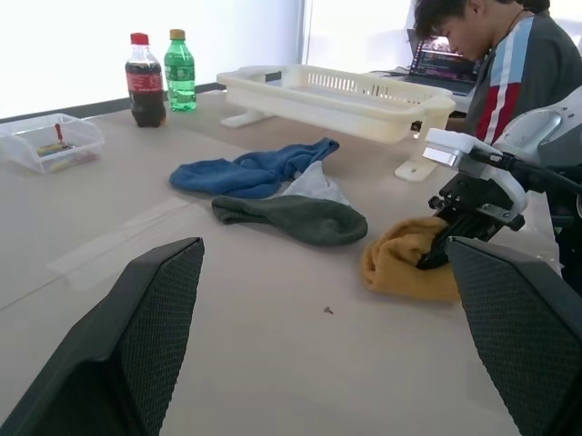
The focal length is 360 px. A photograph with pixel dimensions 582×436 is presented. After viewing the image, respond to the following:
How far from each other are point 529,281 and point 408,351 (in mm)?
202

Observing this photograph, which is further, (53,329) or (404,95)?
(404,95)

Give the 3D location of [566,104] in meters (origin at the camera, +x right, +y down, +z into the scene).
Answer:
(0.248, -0.105, 0.320)

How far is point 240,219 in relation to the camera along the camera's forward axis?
0.392m

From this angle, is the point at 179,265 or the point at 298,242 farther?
the point at 298,242

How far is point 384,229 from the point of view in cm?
40.0

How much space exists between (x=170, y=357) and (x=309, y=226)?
0.970 feet

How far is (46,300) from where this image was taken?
0.276m

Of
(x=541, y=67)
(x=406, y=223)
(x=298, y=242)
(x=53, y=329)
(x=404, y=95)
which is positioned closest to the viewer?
(x=53, y=329)

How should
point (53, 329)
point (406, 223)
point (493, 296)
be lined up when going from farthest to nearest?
point (406, 223) → point (53, 329) → point (493, 296)

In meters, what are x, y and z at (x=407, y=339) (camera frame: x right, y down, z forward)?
(0.085, 0.087, 0.262)

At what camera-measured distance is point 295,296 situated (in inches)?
11.64

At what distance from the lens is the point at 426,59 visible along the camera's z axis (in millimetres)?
1384

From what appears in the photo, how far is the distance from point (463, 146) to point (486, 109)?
0.665 m

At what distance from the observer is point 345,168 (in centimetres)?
54.4

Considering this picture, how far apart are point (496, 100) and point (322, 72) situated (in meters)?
0.412

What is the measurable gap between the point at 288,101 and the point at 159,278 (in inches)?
19.60

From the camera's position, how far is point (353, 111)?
48.0 cm

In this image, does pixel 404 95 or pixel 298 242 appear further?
pixel 404 95

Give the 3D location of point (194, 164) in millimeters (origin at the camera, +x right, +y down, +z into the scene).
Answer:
(-126, -73, 472)

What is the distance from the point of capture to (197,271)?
0.099 meters

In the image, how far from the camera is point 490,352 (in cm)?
8.2

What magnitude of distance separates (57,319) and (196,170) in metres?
0.254
